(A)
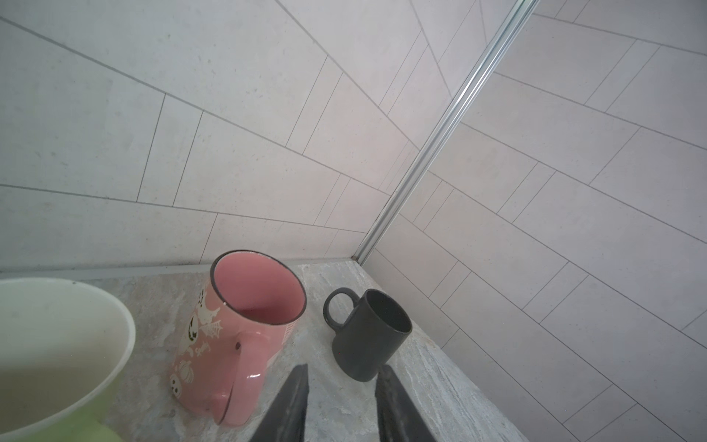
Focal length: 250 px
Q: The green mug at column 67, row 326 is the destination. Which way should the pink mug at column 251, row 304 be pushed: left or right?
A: left
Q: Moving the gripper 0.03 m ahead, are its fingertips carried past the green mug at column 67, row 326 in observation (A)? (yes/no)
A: no
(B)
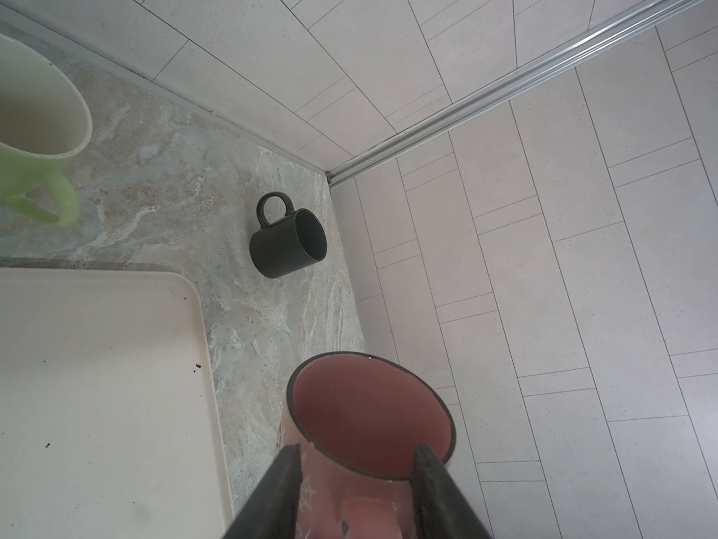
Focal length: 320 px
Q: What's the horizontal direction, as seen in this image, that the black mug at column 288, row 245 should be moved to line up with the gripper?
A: right
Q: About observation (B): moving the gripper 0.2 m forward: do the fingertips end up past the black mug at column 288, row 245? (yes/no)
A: no
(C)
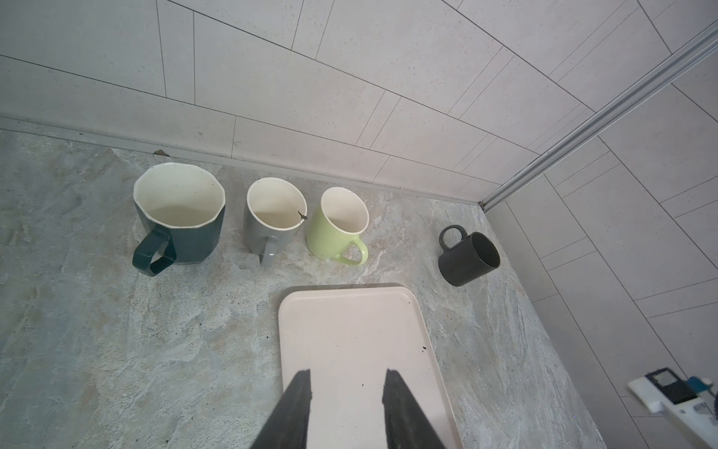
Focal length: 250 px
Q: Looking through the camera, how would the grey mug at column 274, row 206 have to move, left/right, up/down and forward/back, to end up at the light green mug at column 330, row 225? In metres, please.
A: 0.085 m to the right; 0.028 m down; 0.018 m back
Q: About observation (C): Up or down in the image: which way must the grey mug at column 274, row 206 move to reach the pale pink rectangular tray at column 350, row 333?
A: down
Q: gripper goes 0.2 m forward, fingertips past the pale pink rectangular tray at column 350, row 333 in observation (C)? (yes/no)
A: no
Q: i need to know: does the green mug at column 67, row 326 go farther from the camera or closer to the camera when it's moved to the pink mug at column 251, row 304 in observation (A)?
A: farther
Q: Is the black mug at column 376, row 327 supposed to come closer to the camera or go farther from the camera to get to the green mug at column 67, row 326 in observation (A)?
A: closer
